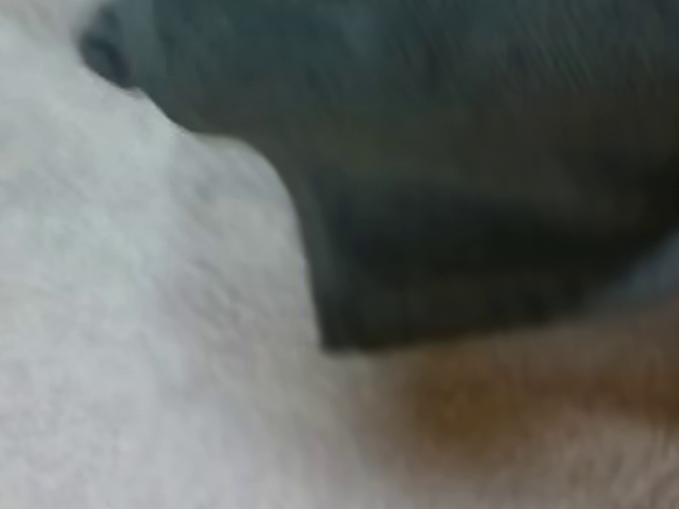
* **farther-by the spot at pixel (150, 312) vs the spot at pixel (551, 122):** 5.4 cm
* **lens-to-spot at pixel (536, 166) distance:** 24.3 cm
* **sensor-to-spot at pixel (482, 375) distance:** 26.4 cm
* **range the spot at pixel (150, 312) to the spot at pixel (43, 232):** 3.6 cm
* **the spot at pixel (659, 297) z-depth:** 25.1 cm
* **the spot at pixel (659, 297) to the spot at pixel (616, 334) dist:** 1.3 cm
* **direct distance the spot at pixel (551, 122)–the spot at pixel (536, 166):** 1.5 cm
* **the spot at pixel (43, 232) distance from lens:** 29.0 cm
